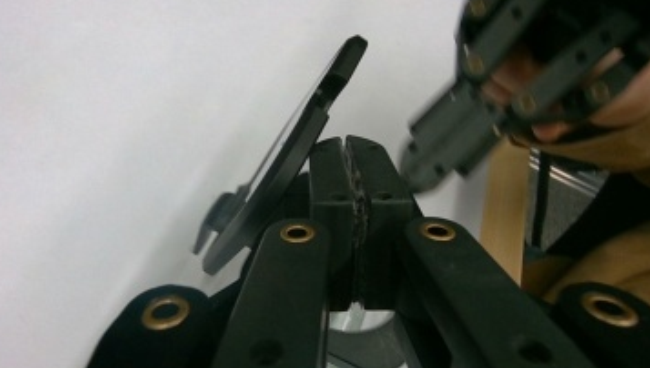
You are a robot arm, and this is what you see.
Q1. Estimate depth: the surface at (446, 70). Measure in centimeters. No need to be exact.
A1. 38

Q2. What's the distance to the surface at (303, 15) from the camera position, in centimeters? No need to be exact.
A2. 37

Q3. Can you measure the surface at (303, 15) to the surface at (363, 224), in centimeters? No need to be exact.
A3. 33

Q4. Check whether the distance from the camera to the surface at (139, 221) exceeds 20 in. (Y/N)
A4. N

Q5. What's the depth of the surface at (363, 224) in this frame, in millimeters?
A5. 87

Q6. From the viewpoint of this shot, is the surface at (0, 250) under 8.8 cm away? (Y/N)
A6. N

